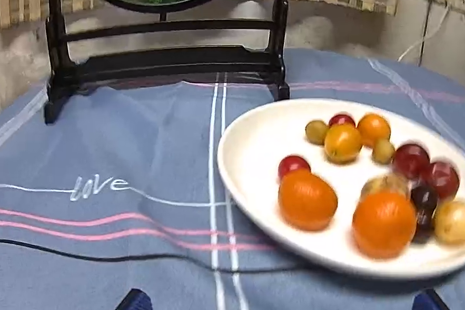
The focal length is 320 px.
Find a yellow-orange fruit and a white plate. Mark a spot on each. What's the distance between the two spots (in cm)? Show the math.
Yellow-orange fruit: pixel (342, 143), depth: about 30.3 cm
White plate: pixel (254, 143), depth: about 31.0 cm
Gap across the image: about 8.4 cm
Depth gap = 31.0 - 30.3 = 0.7 cm
Distance = sqrt(gap across the image^2 + depth gap^2) = sqrt(8.4^2 + 0.7^2) = 8.4 cm
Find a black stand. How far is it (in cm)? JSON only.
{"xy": [170, 65], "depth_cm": 43.4}
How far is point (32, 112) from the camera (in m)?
0.36
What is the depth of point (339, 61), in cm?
58.8
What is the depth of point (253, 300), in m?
0.19
